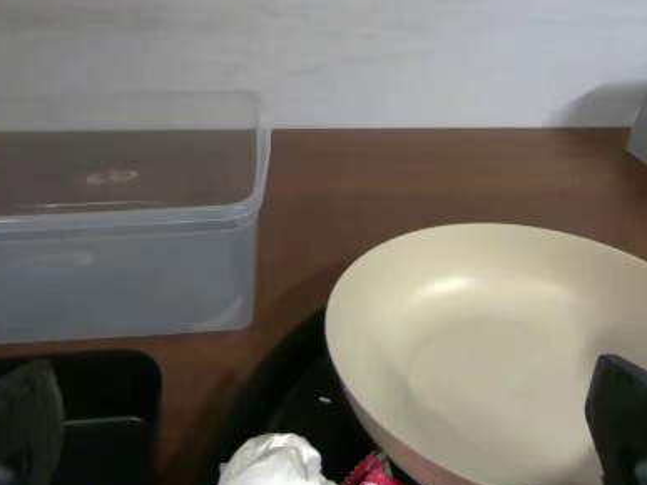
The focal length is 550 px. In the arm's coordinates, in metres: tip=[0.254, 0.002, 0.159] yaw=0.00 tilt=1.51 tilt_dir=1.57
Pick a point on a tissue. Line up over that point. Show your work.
Tissue: at (278, 467)
Spot straight below the gripper: below the picture
Offset right in the picture ≈ -0.017 m
Offset up in the picture ≈ 0.066 m
Picture right, in the arm's axes = (cos(yaw), sin(yaw)) = (cos(0.00), sin(0.00)) = (1.000, 0.000)
Picture up, in the arm's axes = (-sin(yaw), cos(yaw)) = (0.000, 1.000)
Move = offset right · picture right + offset up · picture up = -0.017 · (1.000, 0.000) + 0.066 · (0.000, 1.000) = (-0.017, 0.066) m
Target = tip + move = (0.254, 0.002) + (-0.017, 0.066) = (0.237, 0.068) m
Distance to move = √((-0.017)² + 0.066²) = 0.068 m
Lined up before the move (within 0.02 m)? 0.068 ≥ 0.02, so no
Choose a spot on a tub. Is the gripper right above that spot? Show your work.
Tub: at (27, 228)
Spot straight below the gripper: below the picture
Offset right in the picture ≈ -0.151 m
Offset up in the picture ≈ 0.164 m
Picture right, in the arm's axes = (cos(yaw), sin(yaw)) = (cos(0.00), sin(0.00)) = (1.000, 0.000)
Picture up, in the arm's axes = (-sin(yaw), cos(yaw)) = (0.000, 1.000)
Move = offset right · picture right + offset up · picture up = -0.151 · (1.000, 0.000) + 0.164 · (0.000, 1.000) = (-0.151, 0.164) m
Target = tip + move = (0.254, 0.002) + (-0.151, 0.164) = (0.103, 0.166) m
Distance to move = √((-0.151)² + 0.164²) = 0.223 m
Lined up (within 0.02 m)? 0.223 ≥ 0.02, so no
